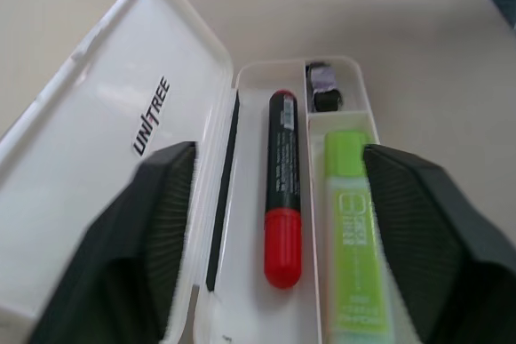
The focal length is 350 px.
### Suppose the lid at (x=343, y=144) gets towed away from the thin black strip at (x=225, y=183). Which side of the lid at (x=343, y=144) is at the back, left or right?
left

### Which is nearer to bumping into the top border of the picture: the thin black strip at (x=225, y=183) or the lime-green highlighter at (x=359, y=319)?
the thin black strip

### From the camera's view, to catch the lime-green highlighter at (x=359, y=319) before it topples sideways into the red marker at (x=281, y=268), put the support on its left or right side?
left

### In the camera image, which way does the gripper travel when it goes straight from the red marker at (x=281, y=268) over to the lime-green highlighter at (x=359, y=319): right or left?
right

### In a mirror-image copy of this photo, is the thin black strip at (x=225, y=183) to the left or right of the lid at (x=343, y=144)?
right

